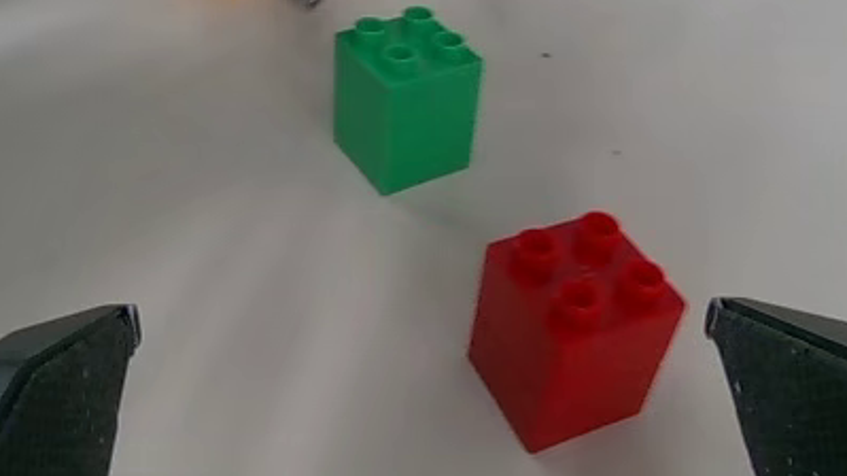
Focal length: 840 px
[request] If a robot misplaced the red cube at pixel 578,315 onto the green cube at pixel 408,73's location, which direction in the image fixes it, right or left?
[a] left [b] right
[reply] b
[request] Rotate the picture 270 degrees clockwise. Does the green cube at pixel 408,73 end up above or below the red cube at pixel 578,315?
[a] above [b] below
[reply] b
